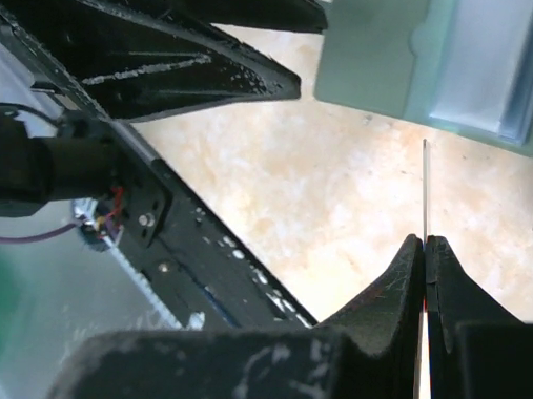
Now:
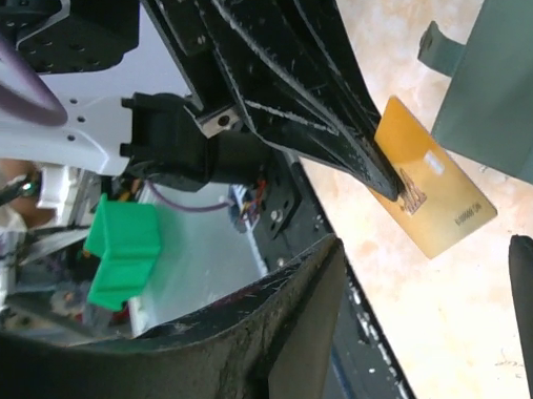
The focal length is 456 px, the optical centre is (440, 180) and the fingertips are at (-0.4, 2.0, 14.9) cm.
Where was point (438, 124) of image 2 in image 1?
[319, 82]
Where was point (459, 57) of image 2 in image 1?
[327, 14]
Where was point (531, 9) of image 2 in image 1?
out of view
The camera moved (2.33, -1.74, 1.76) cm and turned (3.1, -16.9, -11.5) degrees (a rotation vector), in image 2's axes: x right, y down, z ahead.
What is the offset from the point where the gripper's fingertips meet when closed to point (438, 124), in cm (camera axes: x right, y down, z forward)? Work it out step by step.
Same point in image 1: (319, 82)
Lens distortion: small
With the camera's turn undone = (319, 82) rotated by (-3.1, 16.9, 11.5) degrees = (474, 102)
Disparity in x = 474 − 438 = 36 px
Pixels from centre = 474 − 440 = 34 px
Depth = (focal length × move right − pixels from centre × move ahead) / disparity = (456 × 2.33 − 34 × 1.76) / 36 = (1062.48 − 59.84) / 36 = 1002.64 / 36 = 27.9 cm
Right of the camera = (x − centre x) × depth / focal length = (438 − 440) × 27.9 / 456 = -0.1 cm
Down from the camera = (y − centre y) × depth / focal length = (124 − 180) × 27.9 / 456 = -3.4 cm
From the fingertips = (right, down, depth) − fingertips = (-0.1, -3.4, 27.9) − (-0.4, 2.0, 14.9) = (0.3, -5.4, 13.0) cm
Would closing now pinch that exact spot? no
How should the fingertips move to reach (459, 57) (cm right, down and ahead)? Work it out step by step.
Same point in image 1: (327, 14)
Lens distortion: small
With the camera's turn undone = (327, 14) rotated by (-3.1, 16.9, 11.5) degrees = (495, 39)
Disparity in x = 495 − 459 = 36 px
Pixels from centre = 495 − 440 = 55 px
Depth = (focal length × move right − pixels from centre × move ahead) / disparity = (456 × 2.33 − 55 × 1.76) / 36 = (1062.48 − 96.8) / 36 = 965.68 / 36 = 26.8 cm
Right of the camera = (x − centre x) × depth / focal length = (459 − 440) × 26.8 / 456 = 1.1 cm
Down from the camera = (y − centre y) × depth / focal length = (57 − 180) × 26.8 / 456 = -7.2 cm
From the fingertips = (right, down, depth) − fingertips = (1.1, -7.2, 26.8) − (-0.4, 2.0, 14.9) = (1.5, -9.2, 11.9) cm
Would closing now pinch that exact spot? no
